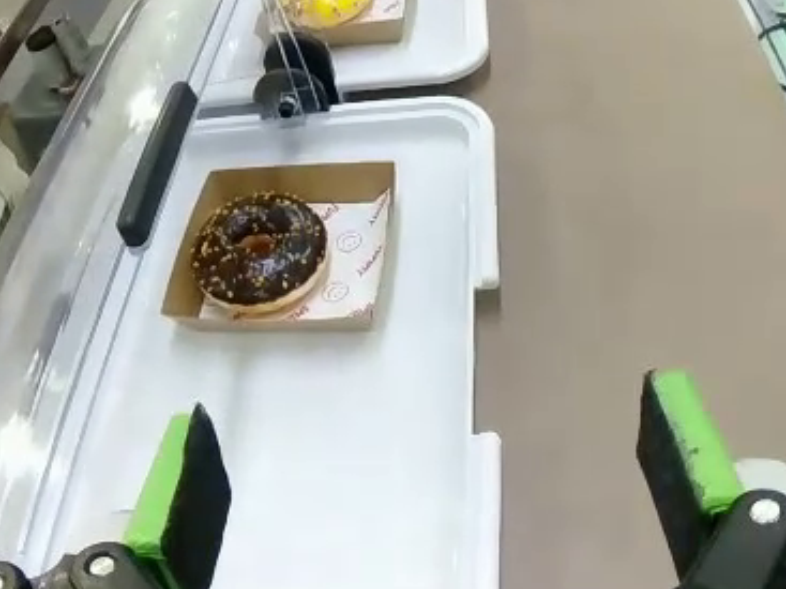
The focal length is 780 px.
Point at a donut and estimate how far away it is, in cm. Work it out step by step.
Location: (262, 245)
Edge pixels: (191, 254), (326, 254)
Size in pixels = 326 − 191 = 135 px
Physical size ≈ 9.1 cm
Depth = focal length × physical size ÷ size in pixels = 780 × 9.1 ÷ 135 = 52.6 cm
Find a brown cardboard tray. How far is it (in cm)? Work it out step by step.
Location: (320, 183)
Edge pixels: (178, 247), (390, 247)
Size in pixels = 390 − 178 = 212 px
Physical size ≈ 14.6 cm
Depth = focal length × physical size ÷ size in pixels = 780 × 14.6 ÷ 212 = 53.7 cm
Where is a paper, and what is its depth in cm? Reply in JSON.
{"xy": [356, 225], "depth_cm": 54.1}
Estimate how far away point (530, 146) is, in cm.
57.4
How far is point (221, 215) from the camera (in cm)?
52.8
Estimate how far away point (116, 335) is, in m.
0.513
